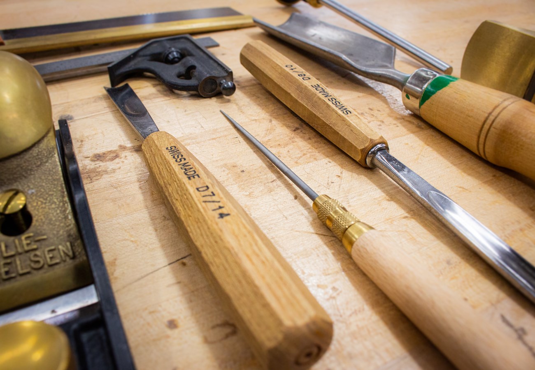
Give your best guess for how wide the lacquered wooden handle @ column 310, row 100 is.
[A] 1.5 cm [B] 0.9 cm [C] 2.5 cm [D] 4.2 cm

C

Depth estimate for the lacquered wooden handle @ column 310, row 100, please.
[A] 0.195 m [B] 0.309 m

B

